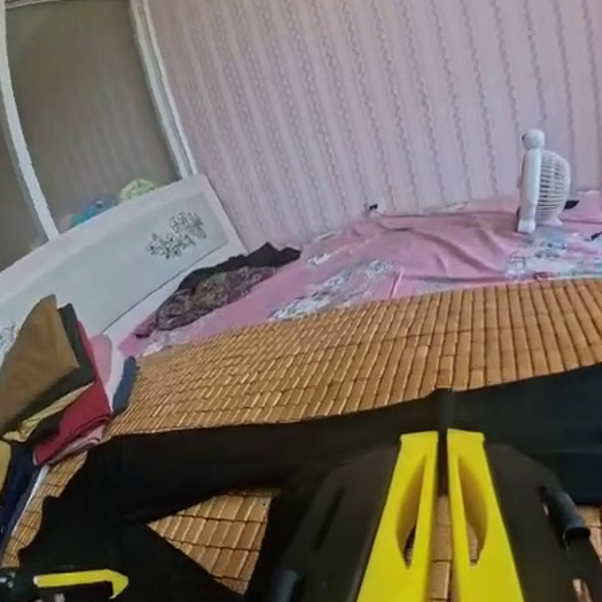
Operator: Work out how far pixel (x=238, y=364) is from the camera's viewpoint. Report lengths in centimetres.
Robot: 94.0 cm.
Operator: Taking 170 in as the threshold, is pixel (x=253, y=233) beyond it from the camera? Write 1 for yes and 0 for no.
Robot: 0
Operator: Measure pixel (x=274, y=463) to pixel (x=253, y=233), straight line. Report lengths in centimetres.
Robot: 210.8 cm.
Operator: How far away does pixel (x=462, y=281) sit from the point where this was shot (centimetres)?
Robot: 88.7 cm.
